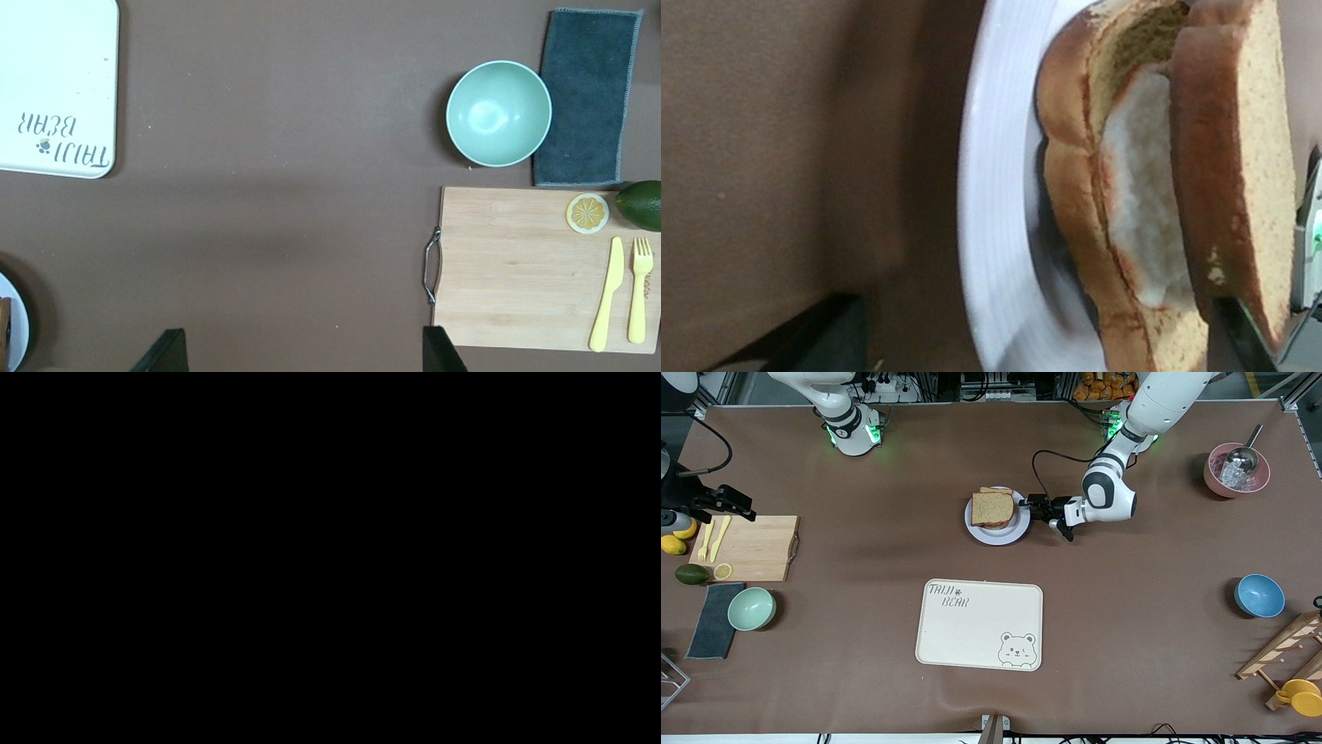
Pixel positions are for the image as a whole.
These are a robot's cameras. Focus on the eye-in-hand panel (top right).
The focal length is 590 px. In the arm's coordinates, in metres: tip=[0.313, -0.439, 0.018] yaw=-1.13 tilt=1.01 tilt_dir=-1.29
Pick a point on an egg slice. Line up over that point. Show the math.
Egg slice: at (1132, 191)
Spot straight below the gripper: (1036, 329)
Error right in the image: about 0.041 m
Error up in the image: about 0.028 m
Image right, in the arm's axes = (cos(yaw), sin(yaw)) = (cos(-1.13), sin(-1.13)) = (0.427, -0.904)
Image up, in the arm's axes = (-sin(yaw), cos(yaw)) = (0.904, 0.427)
Move = error right * image right + error up * image up = 0.041 * (0.427, -0.904) + 0.028 * (0.904, 0.427) = (0.043, -0.025) m
New position = tip + move = (0.313, -0.439) + (0.043, -0.025) = (0.356, -0.464) m
Distance to move = sqrt(0.043^2 + (-0.025)^2) = 0.050 m
Lined up to begin with (within 0.02 m)? 0.050 >= 0.02, so no
